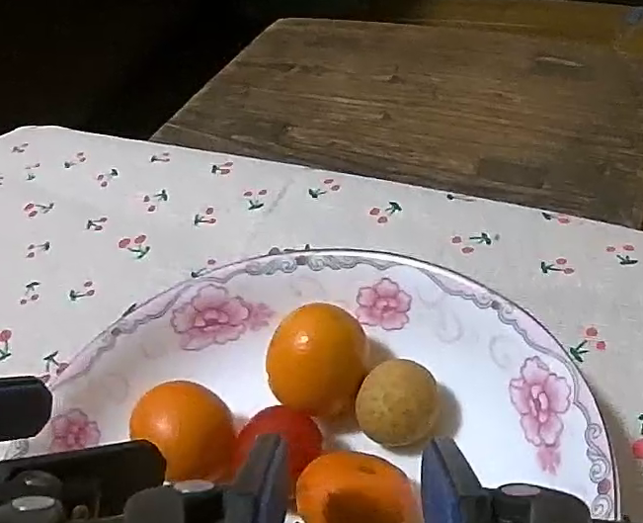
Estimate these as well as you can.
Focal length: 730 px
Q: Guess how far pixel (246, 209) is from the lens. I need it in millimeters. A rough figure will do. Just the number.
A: 329
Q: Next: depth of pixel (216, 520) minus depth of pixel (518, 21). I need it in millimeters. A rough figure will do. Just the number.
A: -811
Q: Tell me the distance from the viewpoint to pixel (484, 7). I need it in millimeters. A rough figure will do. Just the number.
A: 951
